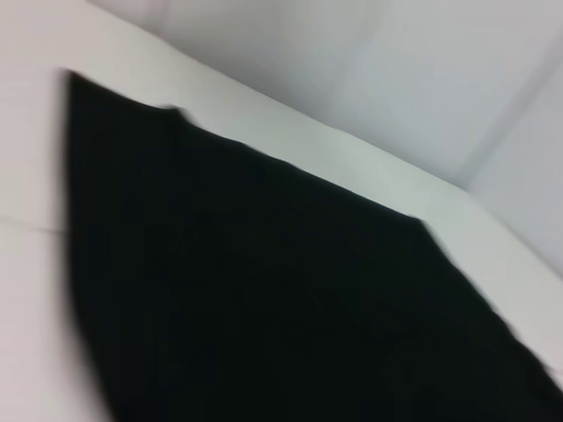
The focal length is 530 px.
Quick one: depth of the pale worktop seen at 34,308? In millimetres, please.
284mm
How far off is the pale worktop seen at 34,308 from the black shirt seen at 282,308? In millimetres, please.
179mm
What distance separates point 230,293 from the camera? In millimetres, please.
383mm
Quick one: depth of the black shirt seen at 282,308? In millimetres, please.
403mm
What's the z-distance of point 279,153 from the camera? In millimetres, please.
707mm
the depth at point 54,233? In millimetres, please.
338mm
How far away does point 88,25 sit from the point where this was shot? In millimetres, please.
708mm
